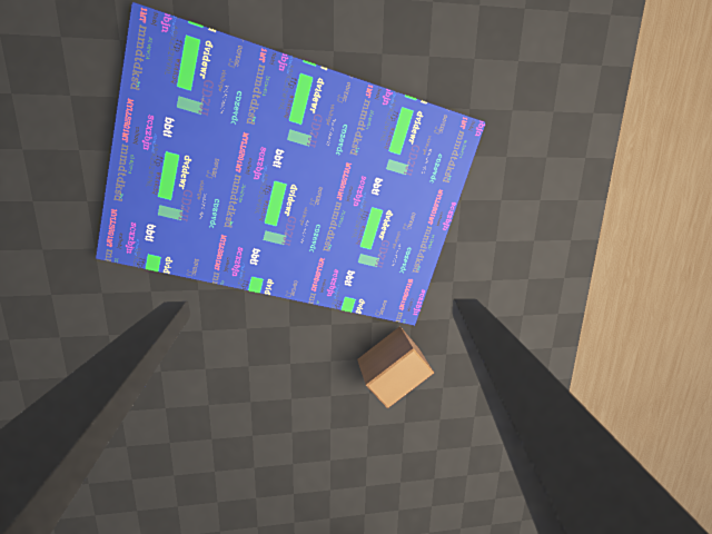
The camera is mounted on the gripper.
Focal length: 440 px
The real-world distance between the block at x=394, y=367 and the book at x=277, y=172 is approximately 0.17 m.
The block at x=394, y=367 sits 0.33 m from the camera.
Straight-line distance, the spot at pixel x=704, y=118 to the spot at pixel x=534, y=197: 1.04 m.
